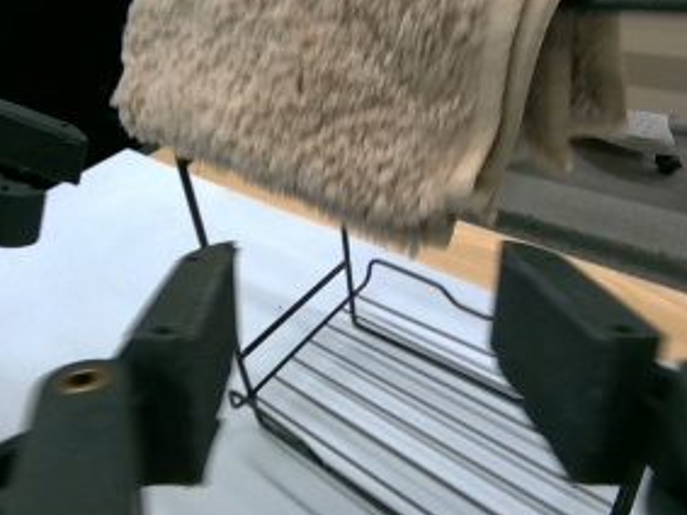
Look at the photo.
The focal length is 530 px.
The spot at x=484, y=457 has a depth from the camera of 31.6 centimeters.
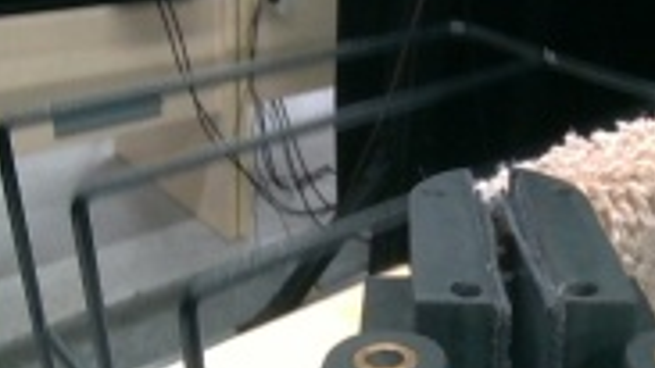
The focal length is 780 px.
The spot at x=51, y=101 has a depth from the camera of 145.2 centimeters.
